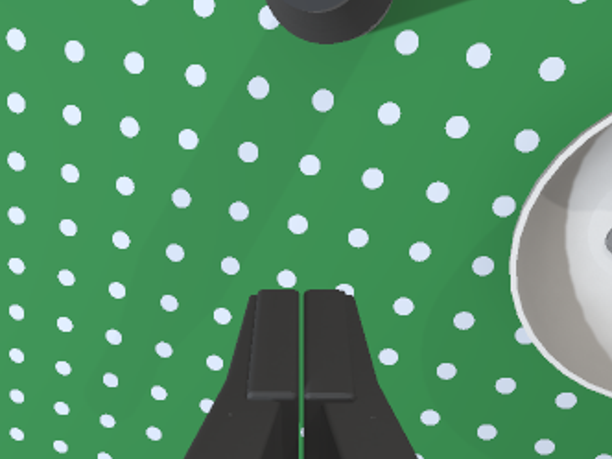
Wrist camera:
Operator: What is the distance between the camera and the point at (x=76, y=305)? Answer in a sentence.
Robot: Along the camera's viewing axis, the point at (x=76, y=305) is 401 mm out.
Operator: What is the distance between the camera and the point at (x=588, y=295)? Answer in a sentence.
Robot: Along the camera's viewing axis, the point at (x=588, y=295) is 347 mm out.
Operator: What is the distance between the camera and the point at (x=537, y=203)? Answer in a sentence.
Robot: Along the camera's viewing axis, the point at (x=537, y=203) is 315 mm out.
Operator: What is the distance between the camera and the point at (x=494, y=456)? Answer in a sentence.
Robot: Along the camera's viewing axis, the point at (x=494, y=456) is 397 mm out.
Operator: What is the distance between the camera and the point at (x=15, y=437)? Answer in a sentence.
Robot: Along the camera's viewing axis, the point at (x=15, y=437) is 448 mm out.
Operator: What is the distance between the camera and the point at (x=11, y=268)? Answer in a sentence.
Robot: Along the camera's viewing axis, the point at (x=11, y=268) is 398 mm out.
